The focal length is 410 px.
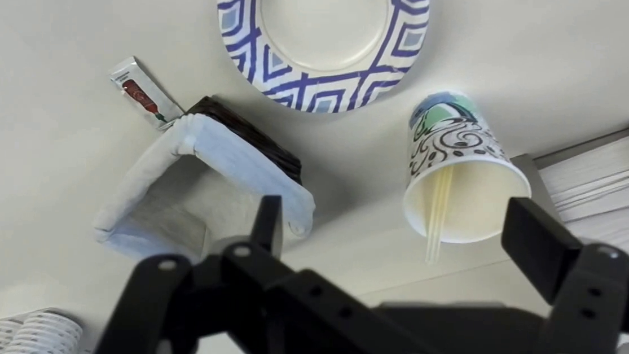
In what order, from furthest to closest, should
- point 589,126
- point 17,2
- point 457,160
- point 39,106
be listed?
point 39,106
point 589,126
point 17,2
point 457,160

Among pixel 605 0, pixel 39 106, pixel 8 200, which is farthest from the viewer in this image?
pixel 8 200

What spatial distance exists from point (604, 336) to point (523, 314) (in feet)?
0.061

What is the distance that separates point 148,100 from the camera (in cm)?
38.9

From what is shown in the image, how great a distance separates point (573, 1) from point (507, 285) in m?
0.319

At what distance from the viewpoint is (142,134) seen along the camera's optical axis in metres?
0.422

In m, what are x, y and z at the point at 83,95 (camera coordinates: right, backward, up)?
(-0.220, -0.395, 0.078)

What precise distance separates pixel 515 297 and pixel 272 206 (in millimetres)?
434

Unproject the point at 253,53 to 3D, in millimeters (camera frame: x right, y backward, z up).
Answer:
(-48, -328, 98)

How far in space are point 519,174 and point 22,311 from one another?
2.607ft

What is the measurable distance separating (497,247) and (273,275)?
18.09 inches

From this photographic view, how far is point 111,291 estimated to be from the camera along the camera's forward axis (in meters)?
0.640

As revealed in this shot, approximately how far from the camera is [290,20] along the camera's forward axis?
12.92 inches

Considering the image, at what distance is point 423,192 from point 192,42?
0.229 m

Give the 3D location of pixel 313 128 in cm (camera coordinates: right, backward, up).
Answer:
(-0.1, -40.2, 4.7)

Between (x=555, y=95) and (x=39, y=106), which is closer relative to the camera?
(x=555, y=95)

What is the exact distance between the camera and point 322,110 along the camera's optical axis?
343mm

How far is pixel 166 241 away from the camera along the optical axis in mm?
446

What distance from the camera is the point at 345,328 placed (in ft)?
0.263

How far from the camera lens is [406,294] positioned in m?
0.559

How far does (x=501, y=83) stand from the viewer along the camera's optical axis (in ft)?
1.163

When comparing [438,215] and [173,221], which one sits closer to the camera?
[438,215]
